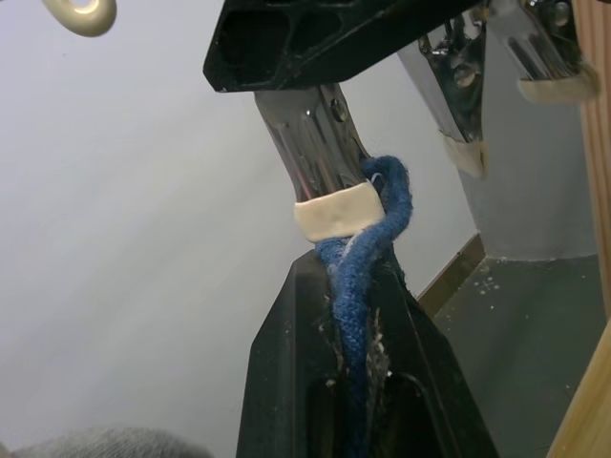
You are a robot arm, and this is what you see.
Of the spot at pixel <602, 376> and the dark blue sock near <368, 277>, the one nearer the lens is the dark blue sock near <368, 277>.
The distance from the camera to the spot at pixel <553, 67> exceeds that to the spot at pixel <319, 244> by 55 mm.
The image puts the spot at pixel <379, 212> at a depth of 81 mm.
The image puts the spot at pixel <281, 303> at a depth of 73 mm.
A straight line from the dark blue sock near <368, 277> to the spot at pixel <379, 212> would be 16 mm long.
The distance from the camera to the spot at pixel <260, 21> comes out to 65 mm.
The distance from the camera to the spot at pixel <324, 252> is 80 mm.
